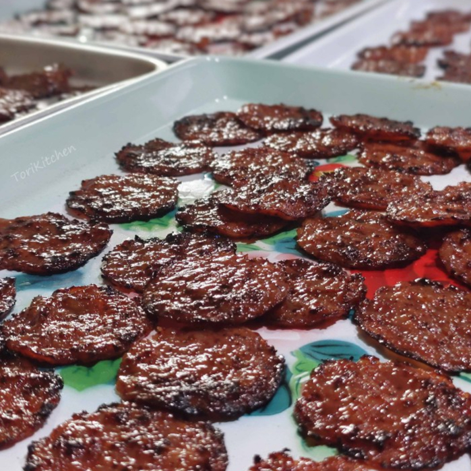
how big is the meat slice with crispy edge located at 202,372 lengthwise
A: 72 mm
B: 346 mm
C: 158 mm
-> A
